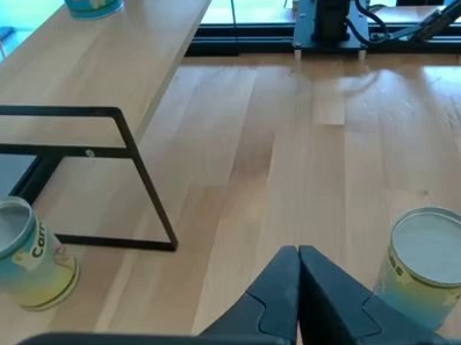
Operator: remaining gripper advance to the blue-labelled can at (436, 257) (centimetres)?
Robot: 14.7 centimetres
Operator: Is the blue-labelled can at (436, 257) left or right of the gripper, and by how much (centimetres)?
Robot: Right: 11.9 centimetres
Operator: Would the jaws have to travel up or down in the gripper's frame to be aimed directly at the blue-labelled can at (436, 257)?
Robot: Down
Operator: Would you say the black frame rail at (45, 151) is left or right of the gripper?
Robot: Left
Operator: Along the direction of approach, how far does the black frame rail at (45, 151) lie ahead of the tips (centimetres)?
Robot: 20.7 centimetres
